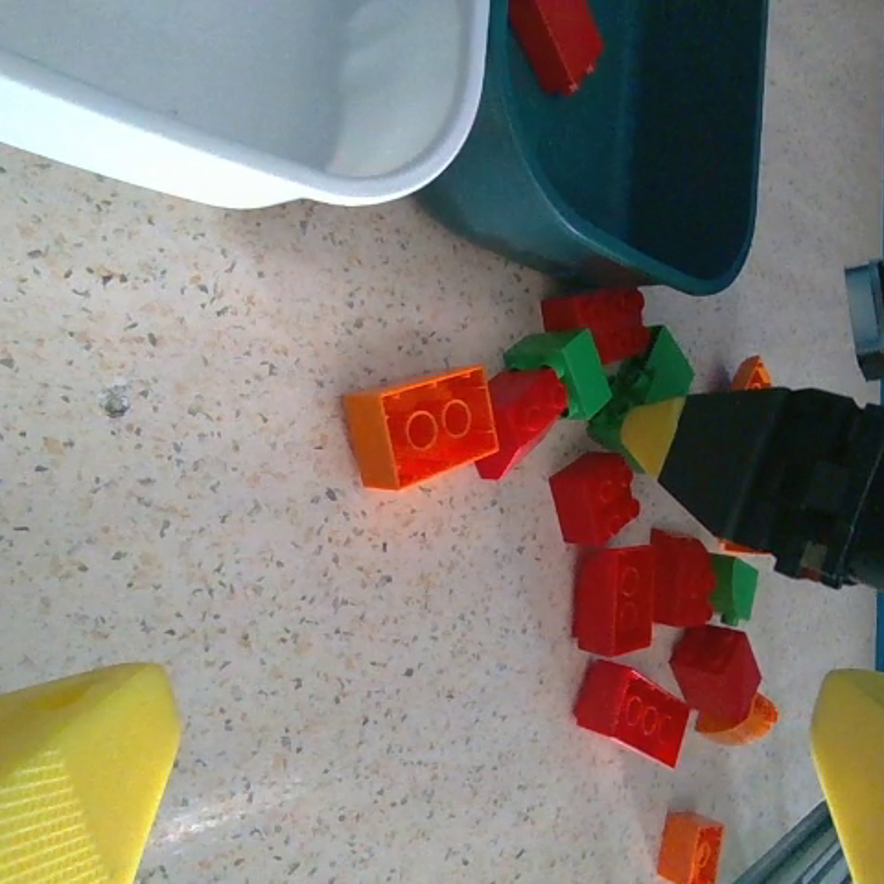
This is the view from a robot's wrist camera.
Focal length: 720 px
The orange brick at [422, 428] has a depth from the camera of 0.238 m.
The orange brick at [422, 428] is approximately 0.031 m in width.
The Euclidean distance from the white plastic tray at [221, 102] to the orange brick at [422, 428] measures 0.113 m.
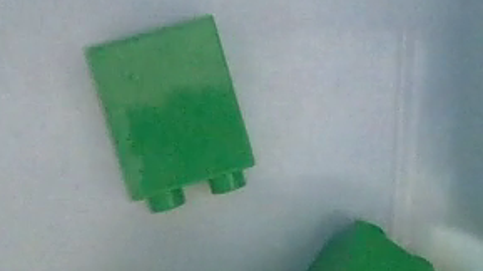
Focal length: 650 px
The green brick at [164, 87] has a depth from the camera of 0.156 m.
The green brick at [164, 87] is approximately 0.031 m in width.
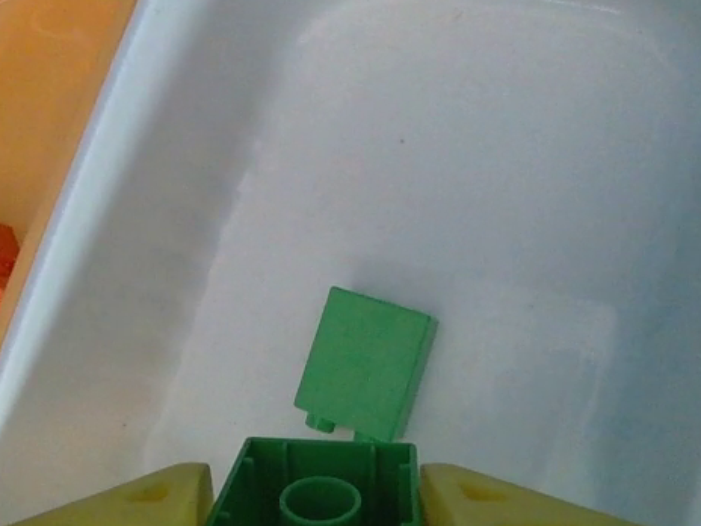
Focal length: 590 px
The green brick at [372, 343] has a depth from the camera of 0.172 m.
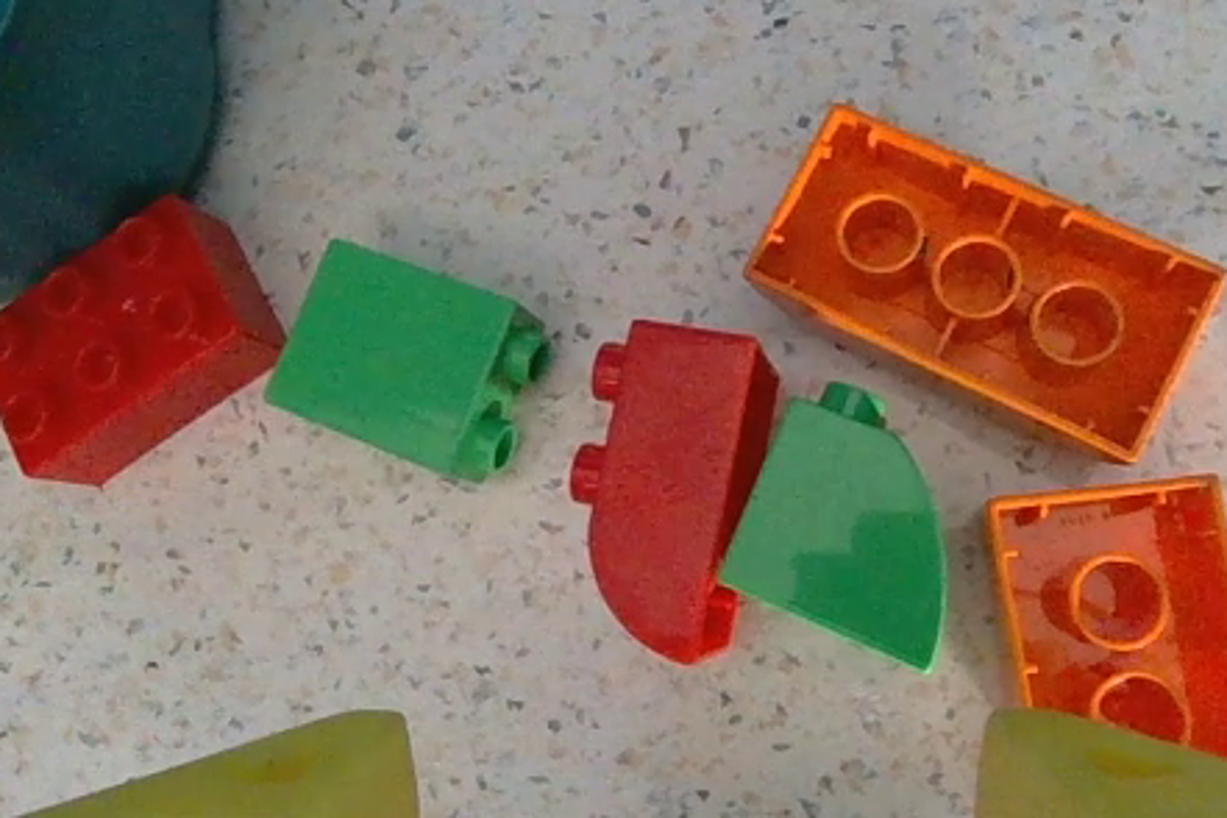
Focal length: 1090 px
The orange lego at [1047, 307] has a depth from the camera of 0.165 m.
